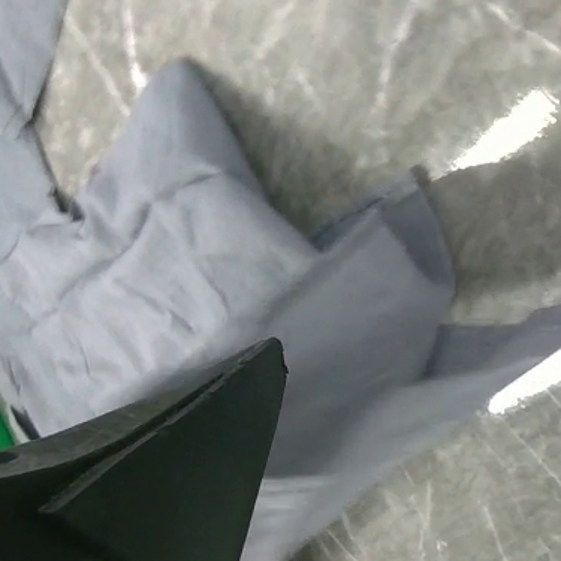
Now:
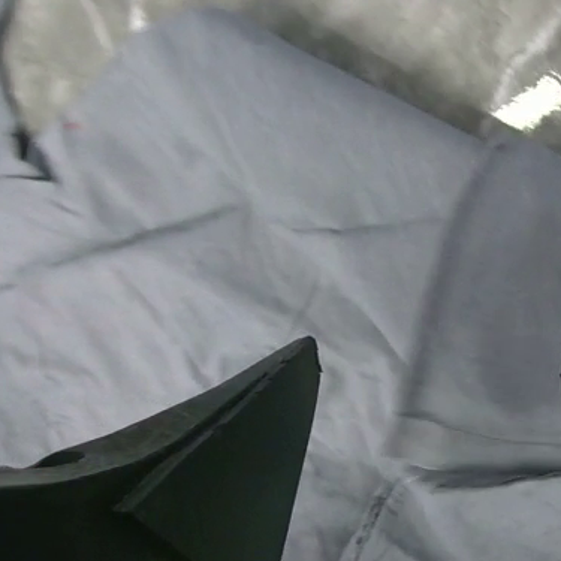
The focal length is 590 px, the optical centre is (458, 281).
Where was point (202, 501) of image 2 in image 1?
on the gripper
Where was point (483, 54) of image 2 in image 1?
[369, 49]
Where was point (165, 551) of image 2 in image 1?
on the gripper
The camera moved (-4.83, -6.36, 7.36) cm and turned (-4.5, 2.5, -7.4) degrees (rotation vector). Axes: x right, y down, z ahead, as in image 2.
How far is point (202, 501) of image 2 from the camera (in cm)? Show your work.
In image 1: it moves with the camera, so can't triangulate
Depth ≈ 8.4 cm
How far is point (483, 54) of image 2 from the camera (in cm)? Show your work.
In image 1: (369, 49)
Lens distortion: small
With the camera's turn undone = (369, 49) rotated by (4.5, -2.5, 7.4) degrees = (374, -20)
Parallax in x = 374 − 483 = -109 px
Pixels from centre = 374 − 458 = -84 px
Depth = (focal length × move right − pixels from centre × move ahead) / parallax = (590 × (-4.83) − (-84) × 7.36) / (-109) = (-2849.7 − (-618.24)) / (-109) = -2231.46 / (-109) = 20.5 cm
